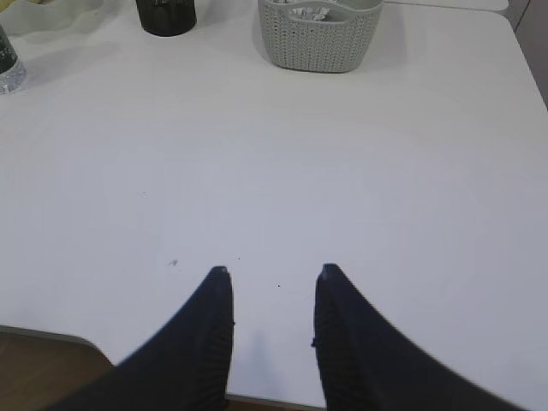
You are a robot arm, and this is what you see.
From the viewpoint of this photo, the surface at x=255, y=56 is 56.6 cm away.
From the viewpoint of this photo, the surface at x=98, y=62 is 55.3 cm away.
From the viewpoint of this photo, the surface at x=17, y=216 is 39.7 cm away.
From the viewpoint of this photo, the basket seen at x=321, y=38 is 49.6 cm away.
